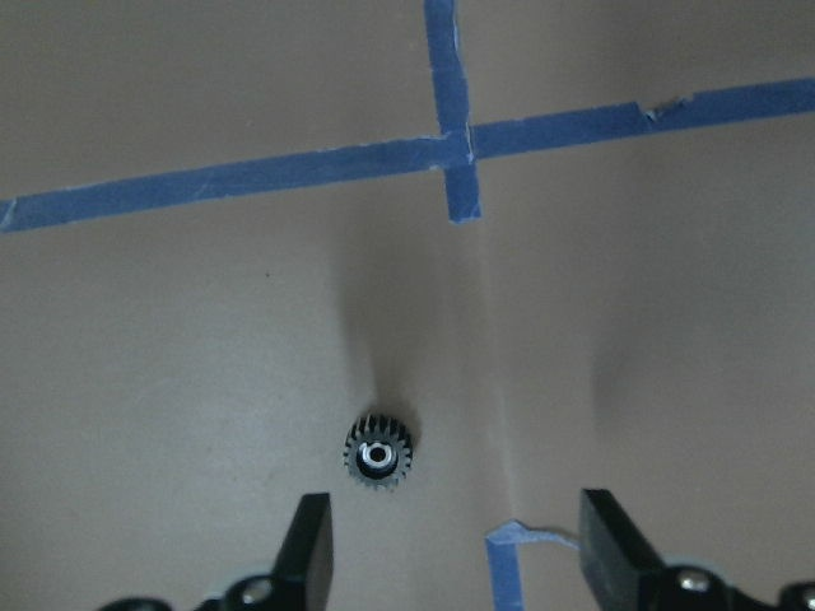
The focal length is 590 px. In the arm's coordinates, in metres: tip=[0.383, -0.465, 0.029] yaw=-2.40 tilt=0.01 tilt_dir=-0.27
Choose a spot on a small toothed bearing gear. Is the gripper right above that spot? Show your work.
Small toothed bearing gear: pixel (377, 452)
Going straight down, the gripper lands at: (447, 470)
Error right in the picture ≈ -0.022 m
Error up in the picture ≈ 0.010 m
Picture right, in the arm's axes = (cos(yaw), sin(yaw)) = (cos(-2.40), sin(-2.40)) = (-0.737, -0.675)
Picture up, in the arm's axes = (-sin(yaw), cos(yaw)) = (0.675, -0.737)
Move = error right × picture right + error up × picture up = -0.022 × (-0.737, -0.675) + 0.010 × (0.675, -0.737) = (0.023, 0.007) m
Goal = tip + move = (0.383, -0.465) + (0.023, 0.007) = (0.406, -0.458) m
Distance to move = √(0.023² + 0.007²) = 0.024 m
Lined up (within 0.02 m)? 0.024 ≥ 0.02, so no
